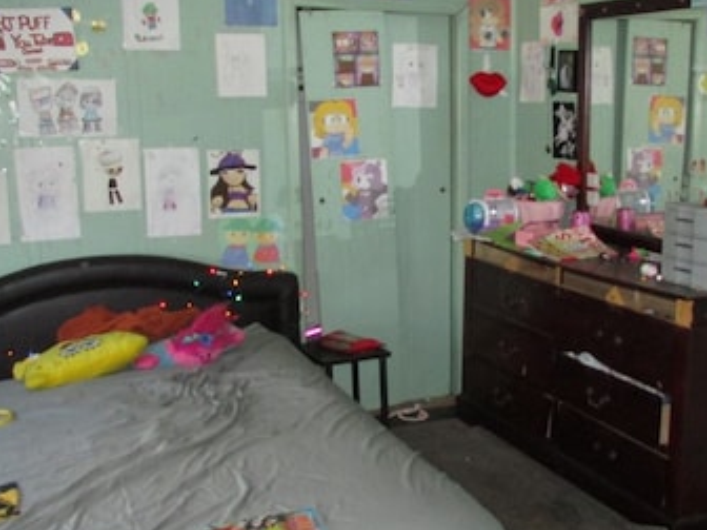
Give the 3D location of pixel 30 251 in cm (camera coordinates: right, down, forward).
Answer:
(-140, -6, 406)

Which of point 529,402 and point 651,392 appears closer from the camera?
point 651,392

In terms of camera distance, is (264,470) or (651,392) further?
(651,392)

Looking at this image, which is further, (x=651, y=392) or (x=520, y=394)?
(x=520, y=394)

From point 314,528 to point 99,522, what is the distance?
0.57m

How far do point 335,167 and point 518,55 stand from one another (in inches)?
44.7

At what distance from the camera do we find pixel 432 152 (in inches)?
183

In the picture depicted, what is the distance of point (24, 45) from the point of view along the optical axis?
3933 mm

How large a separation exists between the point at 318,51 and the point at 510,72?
1037 millimetres

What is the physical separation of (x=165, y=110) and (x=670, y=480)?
2.65 meters

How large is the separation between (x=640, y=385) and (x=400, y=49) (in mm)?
2162

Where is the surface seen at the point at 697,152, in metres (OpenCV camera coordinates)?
(1.34, -0.44, 3.41)

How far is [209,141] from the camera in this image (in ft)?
13.9

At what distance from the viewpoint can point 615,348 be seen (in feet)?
10.9

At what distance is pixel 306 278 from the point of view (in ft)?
14.8

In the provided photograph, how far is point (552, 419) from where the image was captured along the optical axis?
378 centimetres

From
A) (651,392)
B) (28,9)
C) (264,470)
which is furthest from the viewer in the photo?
(28,9)

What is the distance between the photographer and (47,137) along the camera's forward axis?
4.02m

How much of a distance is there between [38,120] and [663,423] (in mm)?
2850

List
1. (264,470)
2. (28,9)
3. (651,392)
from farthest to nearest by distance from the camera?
(28,9)
(651,392)
(264,470)

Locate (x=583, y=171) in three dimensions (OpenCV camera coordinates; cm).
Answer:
(106, -43, 406)

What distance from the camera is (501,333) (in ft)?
13.5

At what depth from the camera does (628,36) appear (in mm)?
3750
